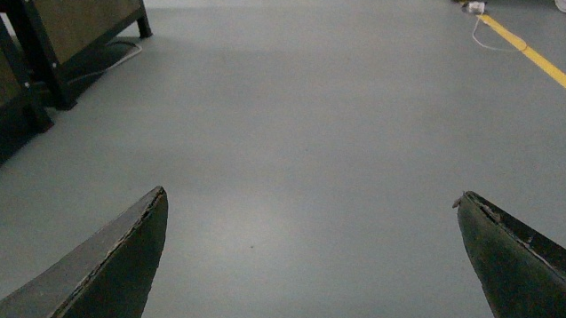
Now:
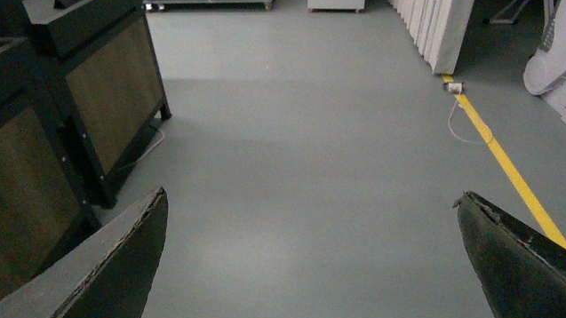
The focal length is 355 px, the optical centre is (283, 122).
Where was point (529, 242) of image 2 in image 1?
on the gripper
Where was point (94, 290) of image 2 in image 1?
on the gripper
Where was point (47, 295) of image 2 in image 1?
on the gripper
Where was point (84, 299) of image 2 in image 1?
on the gripper
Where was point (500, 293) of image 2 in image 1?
on the gripper
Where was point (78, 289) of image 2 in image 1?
on the gripper
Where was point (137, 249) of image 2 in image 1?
on the gripper
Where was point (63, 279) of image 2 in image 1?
on the gripper
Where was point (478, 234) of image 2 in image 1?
on the gripper
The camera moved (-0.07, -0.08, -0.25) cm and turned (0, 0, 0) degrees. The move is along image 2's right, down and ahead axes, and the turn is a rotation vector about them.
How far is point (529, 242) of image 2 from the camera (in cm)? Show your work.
In image 1: it moves with the camera, so can't triangulate
Estimated depth: about 7.7 cm
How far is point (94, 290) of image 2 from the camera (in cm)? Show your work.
In image 1: it moves with the camera, so can't triangulate
Estimated depth: about 6.7 cm
